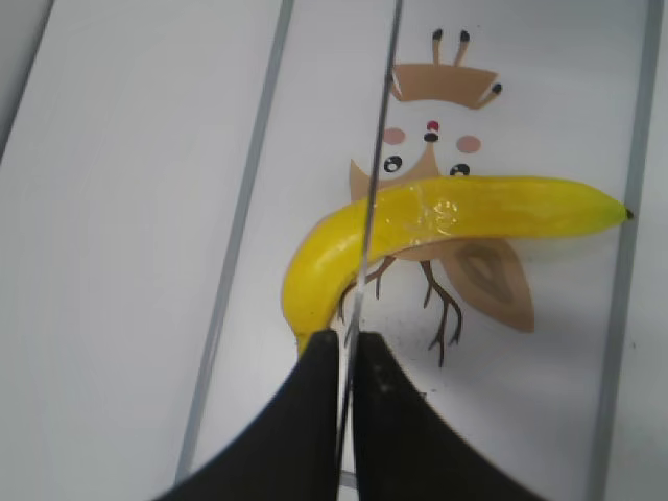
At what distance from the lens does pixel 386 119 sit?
0.998 feet

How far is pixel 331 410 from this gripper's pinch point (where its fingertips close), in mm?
35

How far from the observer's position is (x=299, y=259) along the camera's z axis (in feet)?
0.886

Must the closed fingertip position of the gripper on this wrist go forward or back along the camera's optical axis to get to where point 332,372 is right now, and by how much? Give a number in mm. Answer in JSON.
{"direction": "back", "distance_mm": 23}

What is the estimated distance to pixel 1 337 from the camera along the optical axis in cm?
33.5

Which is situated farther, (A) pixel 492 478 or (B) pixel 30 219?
(B) pixel 30 219

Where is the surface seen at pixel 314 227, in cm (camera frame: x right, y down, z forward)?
(-1.3, -0.5, 29.8)

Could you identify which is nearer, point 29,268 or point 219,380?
point 219,380

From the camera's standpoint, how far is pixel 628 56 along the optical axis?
287 millimetres

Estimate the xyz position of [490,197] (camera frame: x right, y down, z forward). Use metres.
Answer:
(0.076, -0.019, 0.254)

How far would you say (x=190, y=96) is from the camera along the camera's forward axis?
33.5cm

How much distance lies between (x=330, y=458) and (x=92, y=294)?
293 mm

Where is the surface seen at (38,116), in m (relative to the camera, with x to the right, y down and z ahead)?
(-0.205, -0.082, 0.355)

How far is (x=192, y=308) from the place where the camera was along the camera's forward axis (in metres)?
0.313

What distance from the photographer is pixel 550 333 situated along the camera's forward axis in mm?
270

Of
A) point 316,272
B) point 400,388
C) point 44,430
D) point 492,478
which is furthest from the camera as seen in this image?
point 44,430

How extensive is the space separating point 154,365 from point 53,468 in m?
0.089

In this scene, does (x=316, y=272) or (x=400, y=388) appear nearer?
(x=400, y=388)

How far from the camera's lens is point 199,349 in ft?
1.009

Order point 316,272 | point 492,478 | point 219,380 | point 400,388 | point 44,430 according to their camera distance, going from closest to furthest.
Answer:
point 492,478
point 400,388
point 316,272
point 219,380
point 44,430

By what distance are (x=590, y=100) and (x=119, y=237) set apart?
293 millimetres

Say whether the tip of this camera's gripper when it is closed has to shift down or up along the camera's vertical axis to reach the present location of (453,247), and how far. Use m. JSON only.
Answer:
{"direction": "up", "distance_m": 0.026}

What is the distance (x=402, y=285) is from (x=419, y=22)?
15.9cm

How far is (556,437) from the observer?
263 mm

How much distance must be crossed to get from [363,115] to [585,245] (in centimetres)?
14.3

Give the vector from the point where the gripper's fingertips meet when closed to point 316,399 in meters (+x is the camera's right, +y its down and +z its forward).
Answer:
(-0.006, -0.005, -0.033)

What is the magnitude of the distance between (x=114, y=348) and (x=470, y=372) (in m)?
0.213
